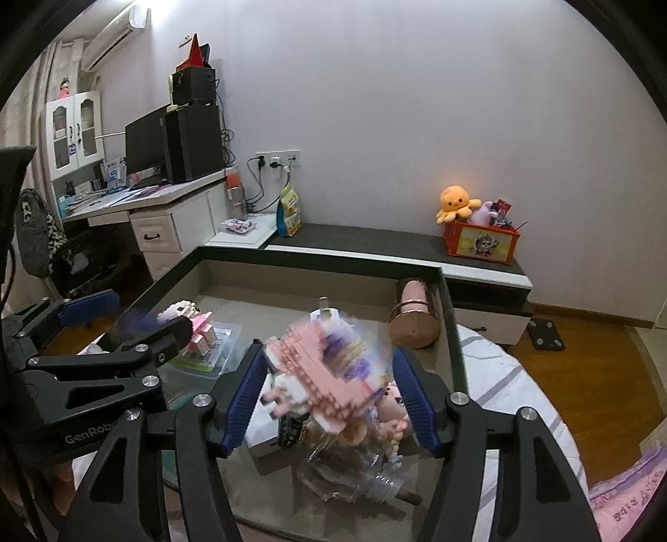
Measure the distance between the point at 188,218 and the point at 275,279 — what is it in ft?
2.93

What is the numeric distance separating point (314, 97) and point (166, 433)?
4.073ft

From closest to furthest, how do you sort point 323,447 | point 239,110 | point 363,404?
point 363,404 < point 323,447 < point 239,110

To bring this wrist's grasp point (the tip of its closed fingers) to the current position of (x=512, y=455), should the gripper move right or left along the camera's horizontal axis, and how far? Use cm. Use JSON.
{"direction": "right", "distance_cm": 5.4}

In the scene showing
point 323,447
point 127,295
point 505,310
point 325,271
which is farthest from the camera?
point 127,295

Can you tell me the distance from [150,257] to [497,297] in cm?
151.0

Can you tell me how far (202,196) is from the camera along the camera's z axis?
3.264 feet

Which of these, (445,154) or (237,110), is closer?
(445,154)

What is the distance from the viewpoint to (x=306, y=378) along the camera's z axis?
3.69 inches

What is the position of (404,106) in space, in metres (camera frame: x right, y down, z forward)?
(0.326, -0.766, 0.865)

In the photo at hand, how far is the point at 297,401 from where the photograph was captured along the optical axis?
0.09 meters

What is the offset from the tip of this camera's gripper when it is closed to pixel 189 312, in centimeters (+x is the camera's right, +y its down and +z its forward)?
(-10.3, -1.7, 4.0)

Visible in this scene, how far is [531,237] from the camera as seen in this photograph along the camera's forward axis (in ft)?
3.30

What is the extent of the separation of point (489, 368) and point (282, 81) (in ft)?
4.26

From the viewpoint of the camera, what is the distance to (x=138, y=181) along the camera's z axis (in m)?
1.30

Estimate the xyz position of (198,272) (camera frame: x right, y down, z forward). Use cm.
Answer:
(-15.3, -1.6, 27.5)

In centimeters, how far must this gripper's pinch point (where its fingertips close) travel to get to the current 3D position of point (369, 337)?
10.5

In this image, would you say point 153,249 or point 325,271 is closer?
point 325,271

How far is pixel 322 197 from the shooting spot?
47.04 inches

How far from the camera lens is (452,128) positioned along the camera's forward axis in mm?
863

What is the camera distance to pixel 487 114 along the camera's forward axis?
0.77 metres

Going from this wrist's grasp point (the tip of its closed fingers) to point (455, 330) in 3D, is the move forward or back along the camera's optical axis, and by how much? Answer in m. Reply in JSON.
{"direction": "forward", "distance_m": 0.035}

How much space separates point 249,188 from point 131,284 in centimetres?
123.9

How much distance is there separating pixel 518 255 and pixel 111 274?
248.6 centimetres

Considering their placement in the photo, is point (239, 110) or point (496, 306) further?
point (239, 110)

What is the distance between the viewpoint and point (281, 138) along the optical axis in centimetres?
106.8

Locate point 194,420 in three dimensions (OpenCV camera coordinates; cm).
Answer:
(-4.0, 4.1, 6.2)
